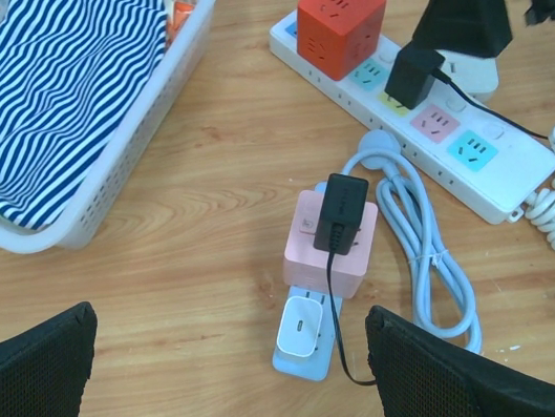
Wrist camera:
(1) To keep a tool well away from the white power strip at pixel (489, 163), on which side of the red cube at pixel (338, 23) should it wait, left or right in the image?
Solution: left
(2) Because of the white power strip, which side of the frame is the risky lane, right or left?
Solution: right
(3) Suppose the image is rotated 180 degrees. Which of the white power strip or the red cube at pixel (338, 23) would end up nearer the bottom edge?
Solution: the red cube
(4) Which way, right or left, should a helper shove the red cube at pixel (338, 23), as seen by the camera, so the gap between it and the gripper shrinks?
Solution: left
